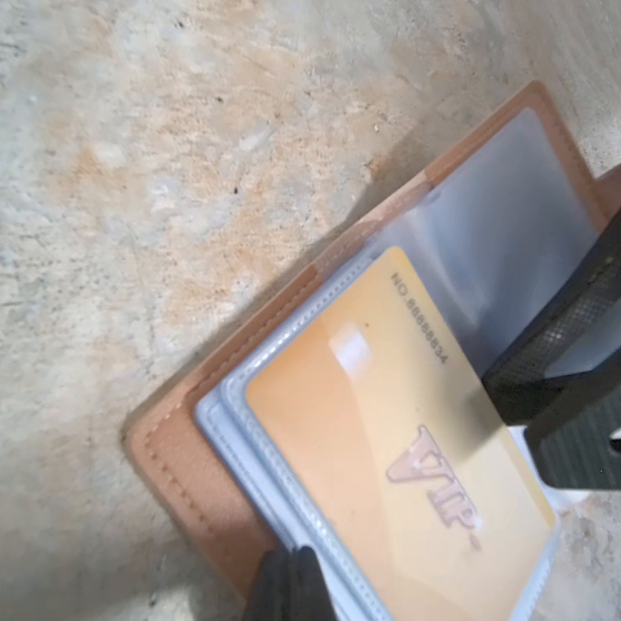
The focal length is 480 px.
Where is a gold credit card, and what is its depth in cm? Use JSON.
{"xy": [370, 404], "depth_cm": 10.7}
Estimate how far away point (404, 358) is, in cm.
11.4
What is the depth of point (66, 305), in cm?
8.9
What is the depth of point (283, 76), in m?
0.128
